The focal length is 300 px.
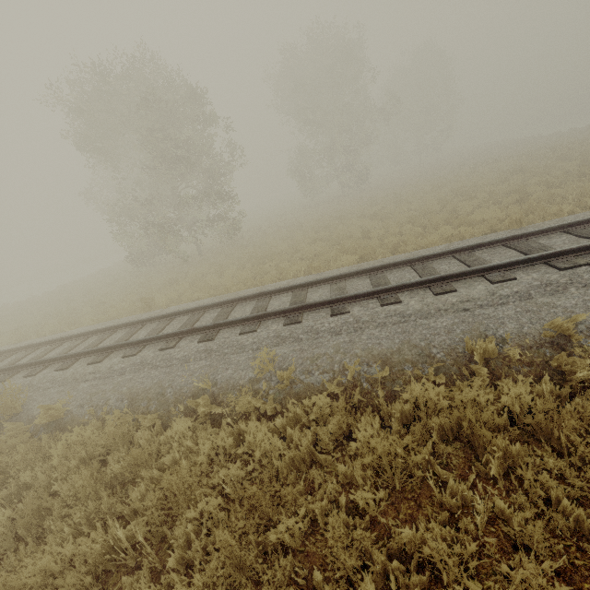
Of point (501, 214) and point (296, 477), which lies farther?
point (501, 214)

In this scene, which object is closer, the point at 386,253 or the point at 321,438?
the point at 321,438

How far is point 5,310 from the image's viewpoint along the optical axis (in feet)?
73.5

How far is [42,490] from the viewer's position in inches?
183

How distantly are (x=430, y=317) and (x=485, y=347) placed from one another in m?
1.24

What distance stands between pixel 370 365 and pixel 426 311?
67.5 inches

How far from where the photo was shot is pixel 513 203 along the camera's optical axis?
1212 centimetres

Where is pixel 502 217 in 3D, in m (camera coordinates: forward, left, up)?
(10.12, -7.13, 2.67)

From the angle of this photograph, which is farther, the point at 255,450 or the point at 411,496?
the point at 255,450

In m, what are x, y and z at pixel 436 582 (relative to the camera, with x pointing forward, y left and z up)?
(2.66, -1.28, -2.59)

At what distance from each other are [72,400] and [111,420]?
6.55 ft

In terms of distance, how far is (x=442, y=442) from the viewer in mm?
3859

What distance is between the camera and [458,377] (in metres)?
4.25

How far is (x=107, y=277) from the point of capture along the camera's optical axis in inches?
911

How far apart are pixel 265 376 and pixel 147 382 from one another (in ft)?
9.09

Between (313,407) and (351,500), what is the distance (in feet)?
4.47

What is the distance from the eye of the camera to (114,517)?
378 centimetres

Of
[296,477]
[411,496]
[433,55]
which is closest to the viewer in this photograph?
[411,496]

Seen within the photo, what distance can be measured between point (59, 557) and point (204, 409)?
7.08 feet

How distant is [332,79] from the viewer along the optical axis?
26.4 metres

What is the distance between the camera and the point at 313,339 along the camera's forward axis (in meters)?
6.05

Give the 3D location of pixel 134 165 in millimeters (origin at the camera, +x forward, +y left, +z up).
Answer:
(17984, 9807, 7896)

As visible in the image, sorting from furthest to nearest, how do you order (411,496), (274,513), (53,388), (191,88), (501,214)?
(191,88)
(501,214)
(53,388)
(411,496)
(274,513)
